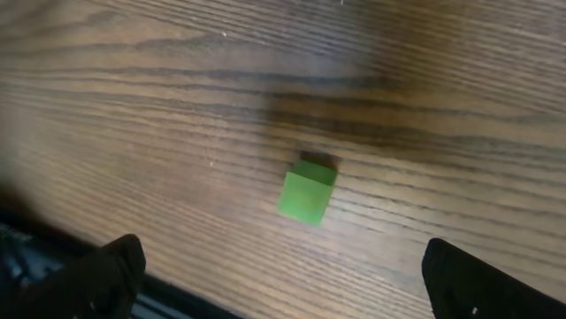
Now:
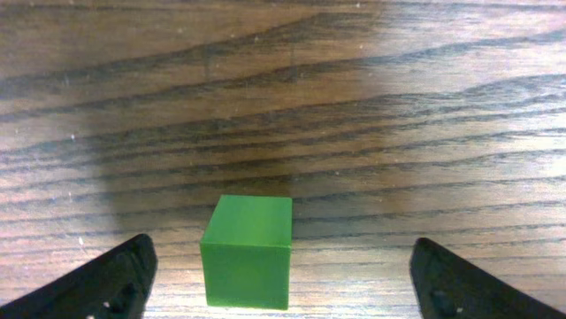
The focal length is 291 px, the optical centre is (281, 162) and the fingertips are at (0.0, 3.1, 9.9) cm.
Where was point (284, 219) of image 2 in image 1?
[331, 177]
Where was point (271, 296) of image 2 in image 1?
[313, 213]
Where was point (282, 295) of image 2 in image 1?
[319, 215]
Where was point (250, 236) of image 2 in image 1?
[312, 177]
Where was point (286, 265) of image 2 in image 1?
[326, 200]
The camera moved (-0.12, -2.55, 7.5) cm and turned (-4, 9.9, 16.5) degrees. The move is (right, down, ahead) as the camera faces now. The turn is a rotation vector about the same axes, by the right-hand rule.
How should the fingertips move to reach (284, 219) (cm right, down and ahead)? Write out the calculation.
Same point in image 1: (331, 177)
Lens distortion: small
Corrected for the turn = (331, 177) rotated by (4, -9.9, -16.5) degrees = (280, 149)
Disparity in y = 149 - 219 = -70 px
Pixels from centre = 149 - 162 = -13 px
Depth = (focal length * move down - pixels from centre * move ahead) / disparity = (291 * (-2.55) - (-13) * 7.5) / (-70) = (-742.05 - (-97.5)) / (-70) = -644.55 / (-70) = 9.2 cm
Right of the camera = (x - centre x) * depth / focal length = (284 - 281) * 9.2 / 291 = 0.1 cm
Down from the camera = (y - centre y) * depth / focal length = (219 - 162) * 9.2 / 291 = 1.8 cm
From the fingertips = (right, down, depth) - fingertips = (0.1, 1.8, 9.2) - (0.0, 3.1, 9.9) = (0.1, -1.3, -0.7) cm
Would the fingertips close on that exact spot? maybe
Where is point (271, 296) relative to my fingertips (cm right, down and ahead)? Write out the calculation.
Same point in image 1: (313, 213)
Lens distortion: small
Corrected for the turn = (313, 213) rotated by (4, -9.9, -16.5) degrees = (273, 188)
Disparity in y = 188 - 296 = -108 px
Pixels from centre = 188 - 162 = 26 px
Depth = (focal length * move down - pixels from centre * move ahead) / disparity = (291 * (-2.55) - 26 * 7.5) / (-108) = (-742.05 - 195) / (-108) = -937.05 / (-108) = 8.7 cm
Right of the camera = (x - centre x) * depth / focal length = (271 - 281) * 8.7 / 291 = -0.3 cm
Down from the camera = (y - centre y) * depth / focal length = (296 - 162) * 8.7 / 291 = 4.0 cm
From the fingertips = (right, down, depth) - fingertips = (-0.3, 4.0, 8.7) - (0.0, 3.1, 9.9) = (-0.3, 0.9, -1.2) cm
Would the fingertips close on that exact spot? yes
